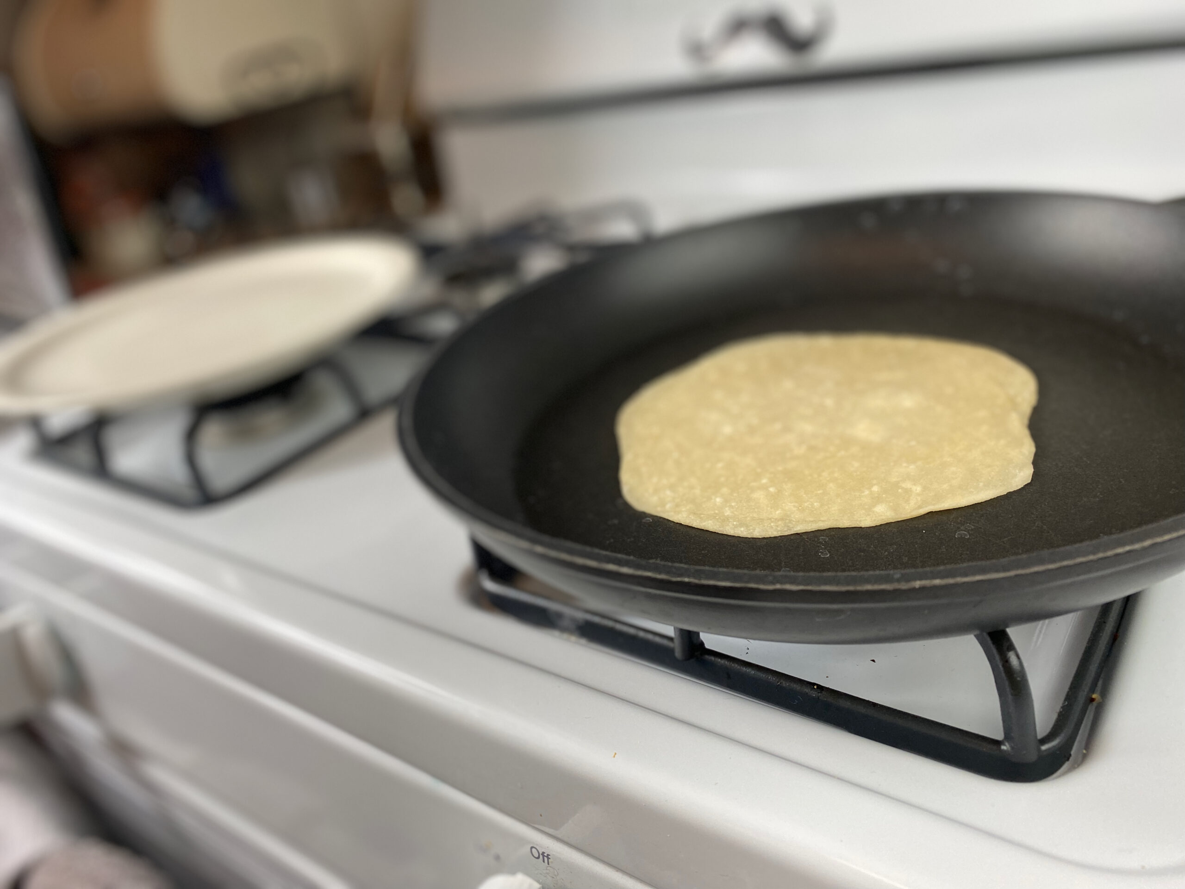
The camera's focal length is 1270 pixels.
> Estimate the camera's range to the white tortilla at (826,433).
47.6cm
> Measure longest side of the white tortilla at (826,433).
15.5cm
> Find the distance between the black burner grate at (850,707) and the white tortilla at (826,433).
13.2cm
